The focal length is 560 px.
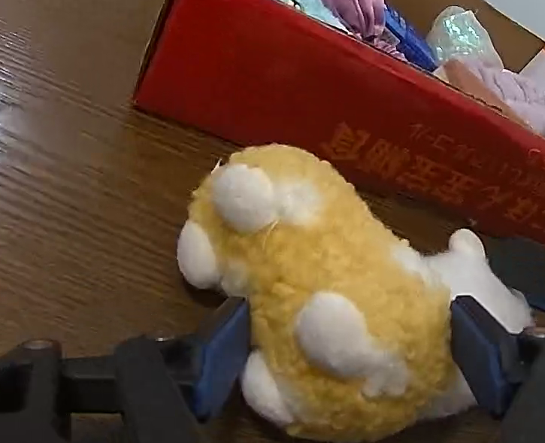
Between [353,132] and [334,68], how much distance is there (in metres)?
0.036

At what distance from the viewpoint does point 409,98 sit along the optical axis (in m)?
0.230

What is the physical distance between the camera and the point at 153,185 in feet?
0.699

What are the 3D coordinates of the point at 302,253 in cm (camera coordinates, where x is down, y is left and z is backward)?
(0.9, -0.8, -15.0)

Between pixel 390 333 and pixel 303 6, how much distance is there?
190 mm

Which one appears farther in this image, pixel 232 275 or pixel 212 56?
pixel 212 56

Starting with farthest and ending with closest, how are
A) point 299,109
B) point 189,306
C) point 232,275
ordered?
point 299,109, point 189,306, point 232,275

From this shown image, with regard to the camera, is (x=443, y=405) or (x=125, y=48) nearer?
(x=443, y=405)

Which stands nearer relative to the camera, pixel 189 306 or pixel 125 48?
pixel 189 306

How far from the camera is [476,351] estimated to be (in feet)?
0.379

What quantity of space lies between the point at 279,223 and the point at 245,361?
40 millimetres

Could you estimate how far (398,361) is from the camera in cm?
13.4

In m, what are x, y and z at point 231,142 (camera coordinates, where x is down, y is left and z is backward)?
(-0.035, 0.018, -0.250)

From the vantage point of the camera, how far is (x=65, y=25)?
0.828ft

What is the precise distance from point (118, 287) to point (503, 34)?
1.347 feet

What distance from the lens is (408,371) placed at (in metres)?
0.136

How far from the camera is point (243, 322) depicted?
142 millimetres

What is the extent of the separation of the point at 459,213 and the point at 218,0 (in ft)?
0.556

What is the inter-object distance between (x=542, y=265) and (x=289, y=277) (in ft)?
0.279

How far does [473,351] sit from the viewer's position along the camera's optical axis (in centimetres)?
11.9

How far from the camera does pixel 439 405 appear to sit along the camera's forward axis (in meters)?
0.150

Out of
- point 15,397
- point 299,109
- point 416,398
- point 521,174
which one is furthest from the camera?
point 521,174

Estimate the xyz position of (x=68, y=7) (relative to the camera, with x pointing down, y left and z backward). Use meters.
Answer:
(-0.107, 0.109, -0.264)
